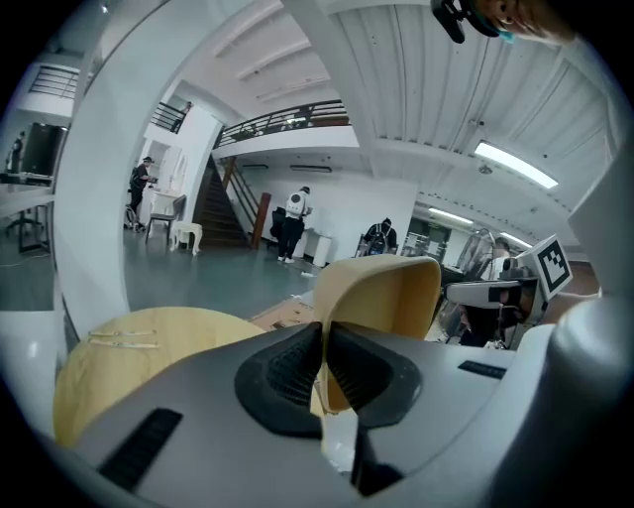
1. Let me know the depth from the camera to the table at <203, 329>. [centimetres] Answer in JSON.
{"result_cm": 34.8}
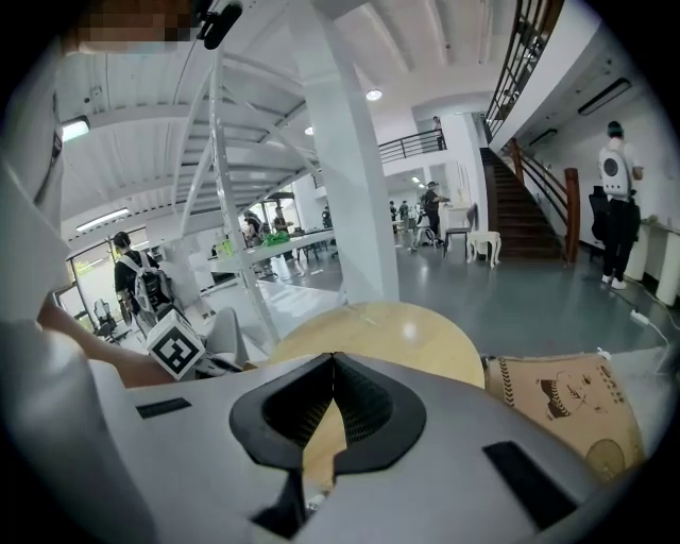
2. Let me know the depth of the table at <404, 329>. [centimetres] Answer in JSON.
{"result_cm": 46.2}
